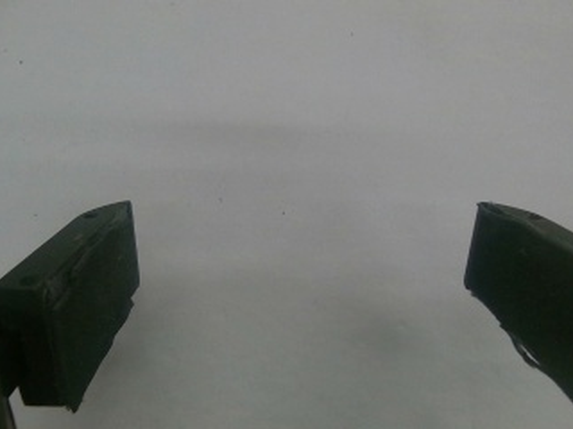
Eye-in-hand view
The Euclidean distance from the surface at <99, 324> to the surface at <444, 54> measures 18.7 cm.
The Euclidean distance from the surface at <235, 104> to the surface at <514, 404> measures 13.5 cm.
The Euclidean distance from the surface at <468, 199> to the surface at <18, 68> measures 18.1 cm.
The range from the camera to the surface at <468, 199> is 14.6 cm.
Of the surface at <444, 54> and the surface at <307, 208>, the more remote from the camera is the surface at <444, 54>.
The camera is separated from the surface at <99, 324> by 7.3 cm.
Comparing the surface at <18, 68> and the surface at <514, 404>, the more distant object is the surface at <18, 68>.
